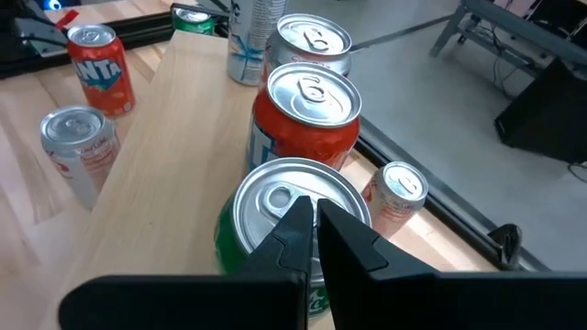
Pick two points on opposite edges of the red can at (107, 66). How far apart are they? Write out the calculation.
Physical size ≈ 6.3 cm
Endpoints: (79, 77), (124, 60)
Size in the image = √((124 - 79)² + (77 - 60)²) = 48 px
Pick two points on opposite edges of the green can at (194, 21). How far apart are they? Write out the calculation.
Physical size ≈ 6.2 cm
Endpoints: (173, 17), (213, 25)
Size in the image = √((213 - 173)² + (25 - 17)²) = 41 px
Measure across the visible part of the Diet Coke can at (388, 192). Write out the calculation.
Physical size ≈ 6.4 cm
Endpoints: (372, 176), (412, 216)
Size in the image = √((412 - 372)² + (216 - 176)²) = 57 px
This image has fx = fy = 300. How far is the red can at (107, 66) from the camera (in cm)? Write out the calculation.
Distance = focal length × physical size / size in the image = 300 × 6.3 / 48 = 39.4 cm
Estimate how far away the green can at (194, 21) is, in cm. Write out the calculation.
Distance = focal length × physical size / size in the image = 300 × 6.2 / 41 = 45.4 cm
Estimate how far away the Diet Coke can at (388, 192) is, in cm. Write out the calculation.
Distance = focal length × physical size / size in the image = 300 × 6.4 / 57 = 33.7 cm
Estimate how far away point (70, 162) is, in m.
0.291
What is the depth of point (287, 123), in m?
0.154
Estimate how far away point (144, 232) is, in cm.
21.9
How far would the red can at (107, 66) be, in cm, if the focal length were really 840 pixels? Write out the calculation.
Distance = focal length × physical size / size in the image = 840 × 6.3 / 48 = 110.2 cm
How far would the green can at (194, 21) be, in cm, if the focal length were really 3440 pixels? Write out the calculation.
Distance = focal length × physical size / size in the image = 3440 × 6.2 / 41 = 520.2 cm
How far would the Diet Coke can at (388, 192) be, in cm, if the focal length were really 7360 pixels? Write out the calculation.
Distance = focal length × physical size / size in the image = 7360 × 6.4 / 57 = 826.4 cm
